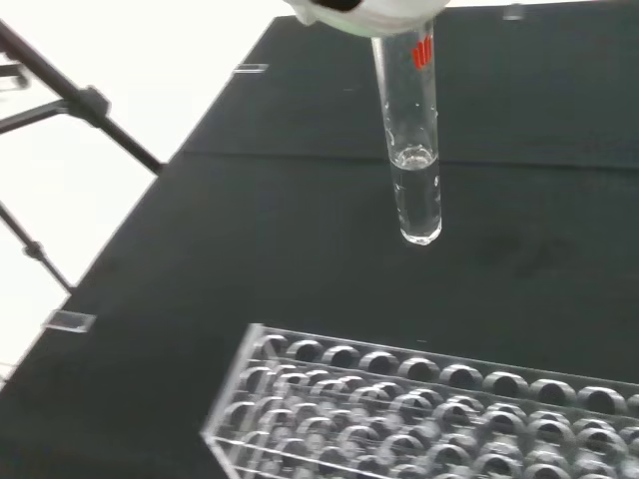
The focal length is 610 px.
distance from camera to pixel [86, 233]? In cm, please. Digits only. 112.2
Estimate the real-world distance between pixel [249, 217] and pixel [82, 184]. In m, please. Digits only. 0.591
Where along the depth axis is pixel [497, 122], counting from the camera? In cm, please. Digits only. 63.8
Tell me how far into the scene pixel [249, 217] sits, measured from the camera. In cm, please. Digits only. 59.4
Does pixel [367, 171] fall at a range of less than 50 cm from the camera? No
